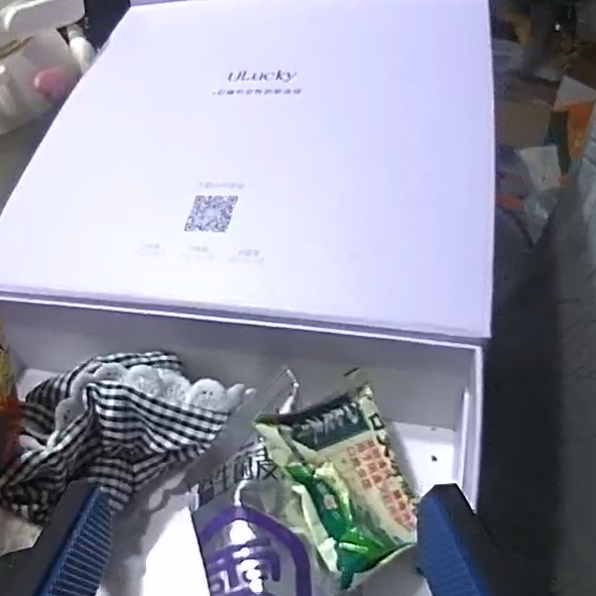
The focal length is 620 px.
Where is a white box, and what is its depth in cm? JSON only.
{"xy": [352, 252], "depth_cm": 22.7}
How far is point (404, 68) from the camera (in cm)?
27.4
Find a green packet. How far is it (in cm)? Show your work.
Position in the image: (335, 448)
Endpoints: (311, 405), (388, 558)
Apparent size = √((388 − 311)² + (558 − 405)²) = 171 px
True size ≈ 5.6 cm
Distance from the camera = focal length × true size ÷ apparent size = 620 × 5.6 ÷ 171 = 20.3 cm
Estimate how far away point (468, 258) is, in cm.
21.6
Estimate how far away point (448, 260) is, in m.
0.217
